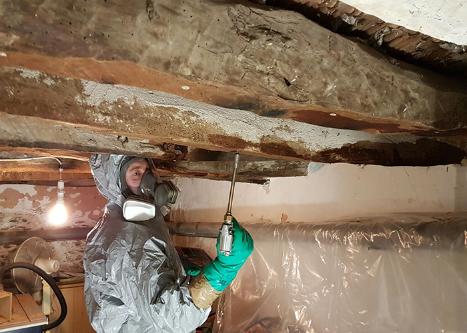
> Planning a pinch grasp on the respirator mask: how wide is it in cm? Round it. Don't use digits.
twenty centimetres
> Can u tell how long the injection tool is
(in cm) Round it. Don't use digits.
thirty-one centimetres
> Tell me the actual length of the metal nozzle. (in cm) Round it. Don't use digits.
twenty-one centimetres
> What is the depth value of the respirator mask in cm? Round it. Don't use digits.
one hundred seventy-four centimetres
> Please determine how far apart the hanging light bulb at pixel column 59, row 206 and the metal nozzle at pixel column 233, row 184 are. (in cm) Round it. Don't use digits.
eighty-eight centimetres
